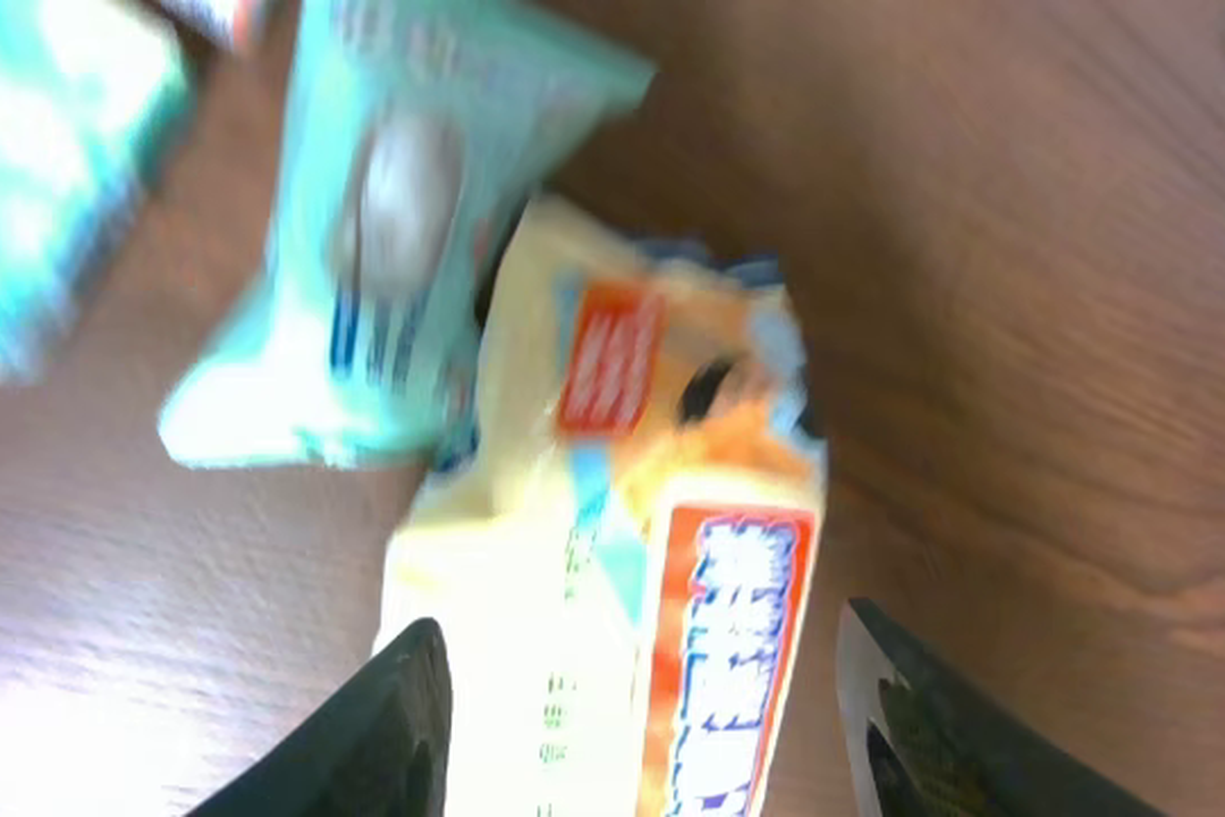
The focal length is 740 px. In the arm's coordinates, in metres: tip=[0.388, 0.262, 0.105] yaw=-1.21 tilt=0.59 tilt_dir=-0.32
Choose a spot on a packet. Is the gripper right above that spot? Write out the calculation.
Packet: pixel (51, 98)
Where the gripper would land: (512, 582)
Error right in the image ≈ -0.085 m
Error up in the image ≈ 0.093 m
Image right, in the arm's axes = (cos(yaw), sin(yaw)) = (cos(-1.21), sin(-1.21)) = (0.353, -0.936)
Image up, in the arm's axes = (-sin(yaw), cos(yaw)) = (0.936, 0.353)
Move = error right × image right + error up × image up = -0.085 × (0.353, -0.936) + 0.093 × (0.936, 0.353) = (0.057, 0.112) m
Target = tip + move = (0.388, 0.262) + (0.057, 0.112) = (0.445, 0.374) m
Length of the move = √(0.057² + 0.112²) = 0.126 m
Lined up (within 0.02 m)? 0.126 ≥ 0.02, so no
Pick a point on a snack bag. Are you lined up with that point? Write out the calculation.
Snack bag: pixel (454, 91)
Where the gripper would land: (512, 582)
Error right in the image ≈ -0.011 m
Error up in the image ≈ 0.104 m
Image right, in the arm's axes = (cos(yaw), sin(yaw)) = (cos(-1.21), sin(-1.21)) = (0.353, -0.936)
Image up, in the arm's axes = (-sin(yaw), cos(yaw)) = (0.936, 0.353)
Move = error right × image right + error up × image up = -0.011 × (0.353, -0.936) + 0.104 × (0.936, 0.353) = (0.093, 0.047) m
Target = tip + move = (0.388, 0.262) + (0.093, 0.047) = (0.481, 0.309) m
Length of the move = √(0.093² + 0.047²) = 0.104 m
Lined up (within 0.02 m)? 0.104 ≥ 0.02, so no
